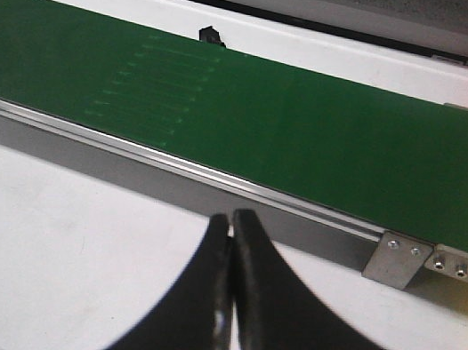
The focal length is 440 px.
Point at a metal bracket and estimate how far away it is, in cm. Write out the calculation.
Location: (400, 256)
Opposite edges: (376, 249), (416, 271)
Size in pixels = √((416 - 376)² + (271 - 249)²) = 46 px
Actual size ≈ 3.3 cm
Distance from the camera = focal length × actual size / size in pixels = 440 × 3.3 / 46 = 31.6 cm
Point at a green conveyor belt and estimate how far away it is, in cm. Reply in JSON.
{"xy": [423, 170], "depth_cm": 34.6}
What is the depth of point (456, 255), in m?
0.30
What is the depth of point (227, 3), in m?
0.61
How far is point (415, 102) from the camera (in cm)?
39.9
